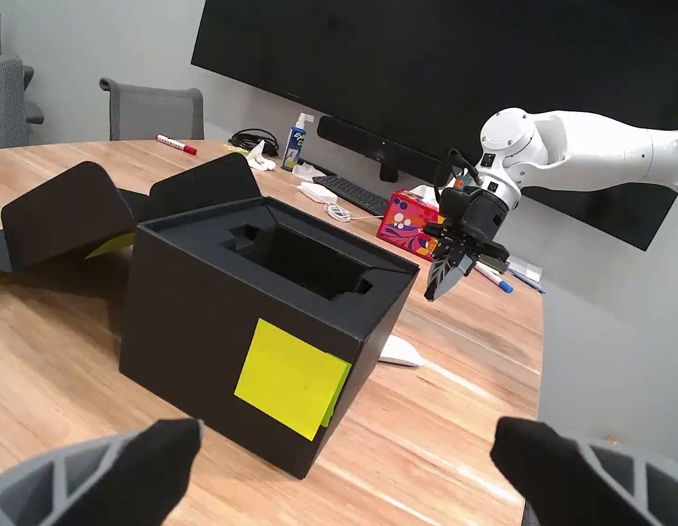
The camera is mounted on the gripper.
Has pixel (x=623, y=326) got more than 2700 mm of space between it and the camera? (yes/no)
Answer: no
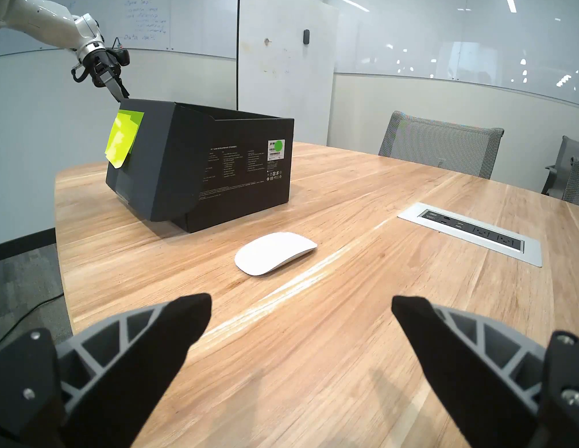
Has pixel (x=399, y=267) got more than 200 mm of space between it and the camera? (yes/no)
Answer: yes
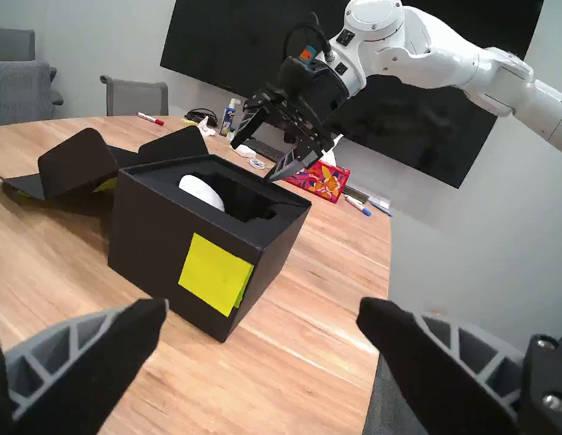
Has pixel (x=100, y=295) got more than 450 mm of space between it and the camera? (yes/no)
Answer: no
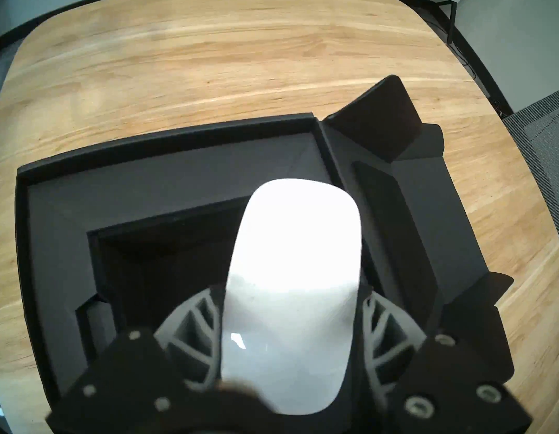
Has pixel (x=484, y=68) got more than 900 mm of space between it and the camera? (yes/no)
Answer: yes
